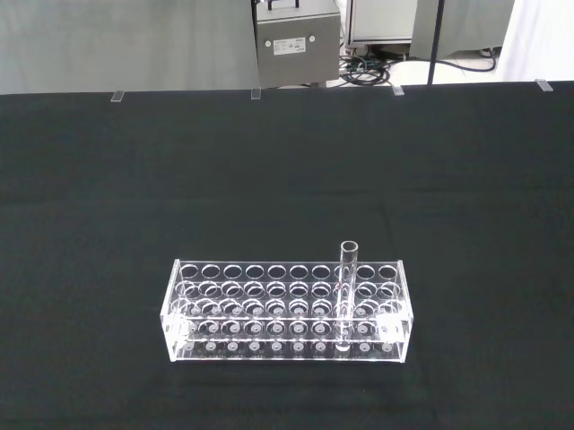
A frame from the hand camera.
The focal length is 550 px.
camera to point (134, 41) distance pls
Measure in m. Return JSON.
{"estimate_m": 1.43}
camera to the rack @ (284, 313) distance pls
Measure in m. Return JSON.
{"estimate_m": 0.57}
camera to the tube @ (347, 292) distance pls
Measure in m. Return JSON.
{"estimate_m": 0.55}
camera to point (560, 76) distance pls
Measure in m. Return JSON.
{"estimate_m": 1.47}
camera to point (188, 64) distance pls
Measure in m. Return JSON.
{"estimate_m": 1.49}
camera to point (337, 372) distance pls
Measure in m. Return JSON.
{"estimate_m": 0.57}
